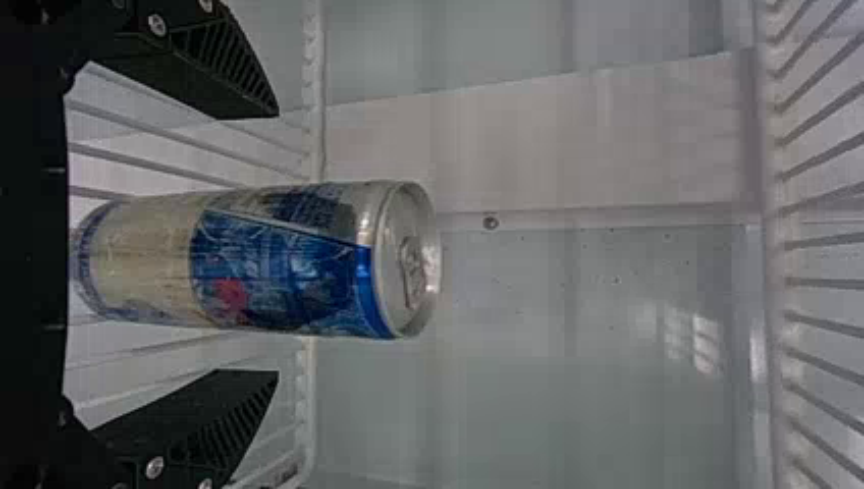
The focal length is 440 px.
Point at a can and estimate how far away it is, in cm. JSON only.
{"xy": [304, 259], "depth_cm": 12.9}
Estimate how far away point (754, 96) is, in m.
0.23
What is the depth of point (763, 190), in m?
0.23
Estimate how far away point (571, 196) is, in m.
0.27
